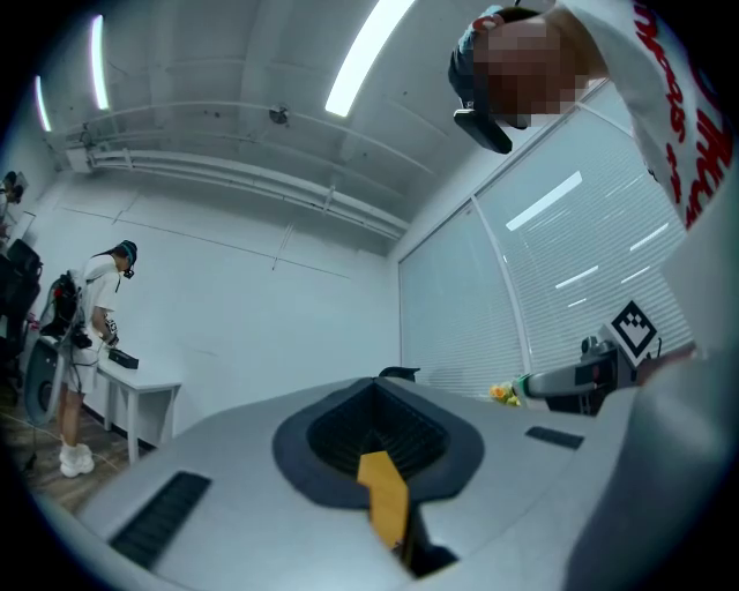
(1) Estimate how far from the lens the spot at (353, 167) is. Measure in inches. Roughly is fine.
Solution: Looks like 86 in.
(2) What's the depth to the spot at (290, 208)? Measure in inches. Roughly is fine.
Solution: Approximately 80 in.
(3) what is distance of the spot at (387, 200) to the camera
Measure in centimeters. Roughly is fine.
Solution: Estimated at 254 cm.
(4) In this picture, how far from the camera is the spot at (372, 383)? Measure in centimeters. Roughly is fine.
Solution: That's 10 cm.
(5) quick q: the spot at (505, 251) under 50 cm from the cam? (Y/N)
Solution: N.
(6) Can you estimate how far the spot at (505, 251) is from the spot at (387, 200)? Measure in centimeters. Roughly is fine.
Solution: Somewhere around 212 cm.
